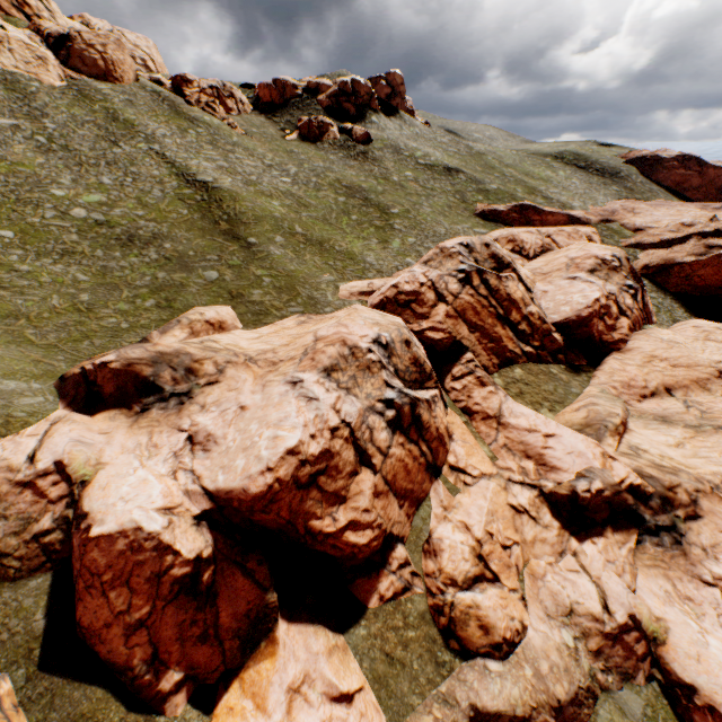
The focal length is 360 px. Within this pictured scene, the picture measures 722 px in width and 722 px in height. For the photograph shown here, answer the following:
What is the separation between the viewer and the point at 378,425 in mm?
17891

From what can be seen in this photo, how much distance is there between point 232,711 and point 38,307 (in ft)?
85.3

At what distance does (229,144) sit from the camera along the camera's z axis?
49.1m

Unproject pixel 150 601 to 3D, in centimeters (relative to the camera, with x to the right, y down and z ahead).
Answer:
(-770, 881, 1321)

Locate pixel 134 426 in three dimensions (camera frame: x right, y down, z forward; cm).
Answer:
(-1169, 341, 1866)

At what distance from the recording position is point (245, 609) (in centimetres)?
1416

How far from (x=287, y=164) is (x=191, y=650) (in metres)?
55.2

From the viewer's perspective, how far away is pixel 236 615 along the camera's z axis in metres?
14.1

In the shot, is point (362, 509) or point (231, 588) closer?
point (231, 588)

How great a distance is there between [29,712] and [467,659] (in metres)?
16.2

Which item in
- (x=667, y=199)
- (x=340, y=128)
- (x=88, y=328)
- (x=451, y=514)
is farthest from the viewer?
(x=667, y=199)

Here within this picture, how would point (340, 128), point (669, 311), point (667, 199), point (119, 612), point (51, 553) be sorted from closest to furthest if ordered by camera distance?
point (119, 612), point (51, 553), point (669, 311), point (340, 128), point (667, 199)

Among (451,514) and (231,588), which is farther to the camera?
(451,514)

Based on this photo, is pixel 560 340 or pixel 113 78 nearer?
pixel 560 340

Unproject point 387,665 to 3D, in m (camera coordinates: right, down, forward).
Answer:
(1.11, 12.76, 15.15)

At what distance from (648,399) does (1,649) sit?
39.2 meters

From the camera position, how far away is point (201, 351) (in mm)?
21828

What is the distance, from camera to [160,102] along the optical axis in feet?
164

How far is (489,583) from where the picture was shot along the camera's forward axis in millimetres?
17000

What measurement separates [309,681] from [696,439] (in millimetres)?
27155

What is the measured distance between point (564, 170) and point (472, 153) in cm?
1883

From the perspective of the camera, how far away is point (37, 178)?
32562 millimetres

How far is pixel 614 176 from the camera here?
231 ft
